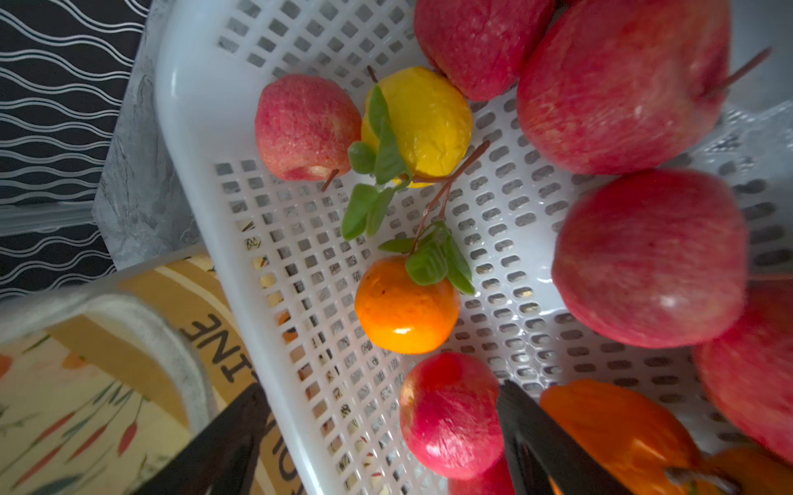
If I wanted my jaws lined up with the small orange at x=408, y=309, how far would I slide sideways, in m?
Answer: Right: 0.014m
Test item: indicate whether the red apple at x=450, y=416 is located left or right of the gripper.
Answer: Right
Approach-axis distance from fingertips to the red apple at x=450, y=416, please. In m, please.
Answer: 0.030m
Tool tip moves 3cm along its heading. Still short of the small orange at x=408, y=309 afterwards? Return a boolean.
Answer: True
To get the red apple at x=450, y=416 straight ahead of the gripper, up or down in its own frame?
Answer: Down
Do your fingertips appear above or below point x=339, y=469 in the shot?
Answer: Above
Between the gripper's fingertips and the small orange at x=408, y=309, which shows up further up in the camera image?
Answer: The small orange at x=408, y=309
